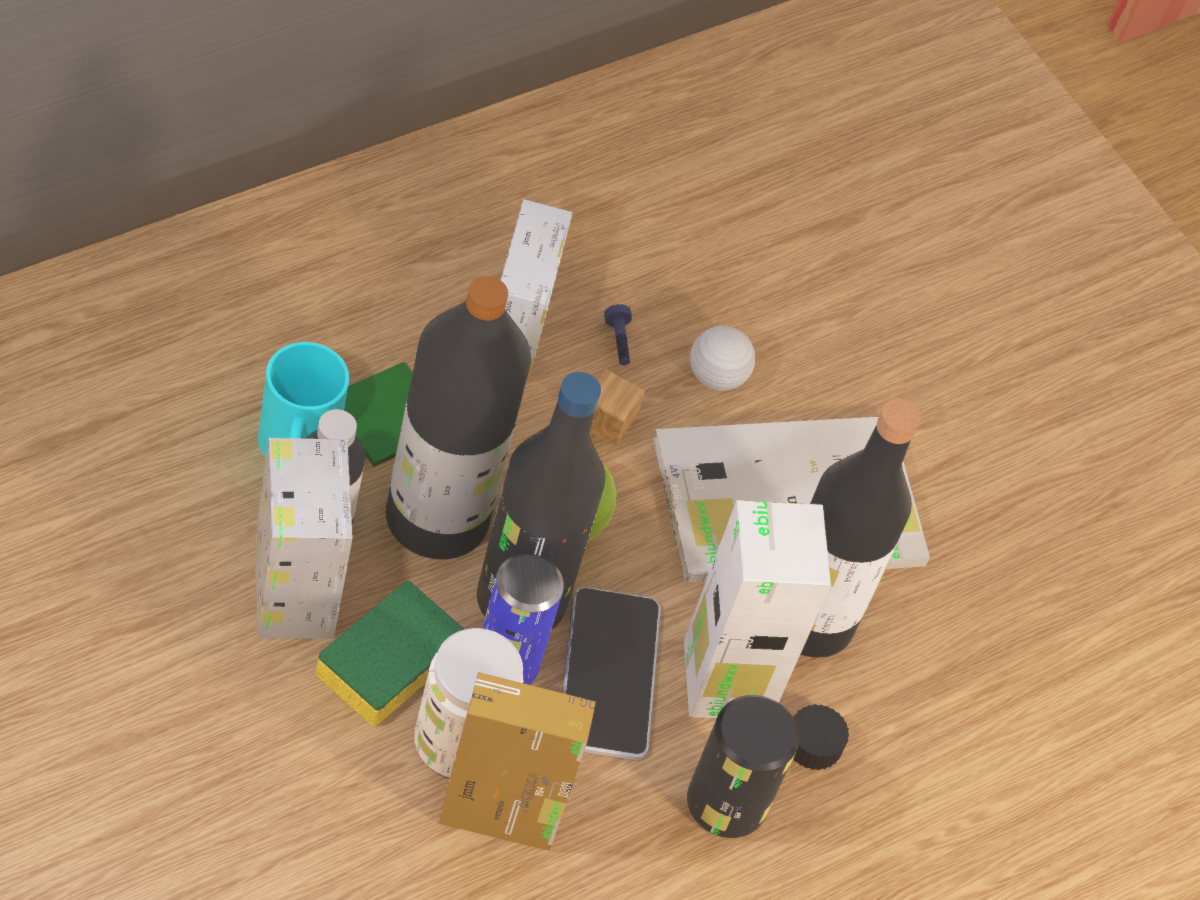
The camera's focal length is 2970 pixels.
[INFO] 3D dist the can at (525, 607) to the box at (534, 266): 0.36 metres
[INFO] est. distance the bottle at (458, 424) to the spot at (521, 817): 0.31 metres
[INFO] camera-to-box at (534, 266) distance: 2.52 metres
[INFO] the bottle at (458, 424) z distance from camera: 2.29 metres
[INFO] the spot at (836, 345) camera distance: 2.65 metres
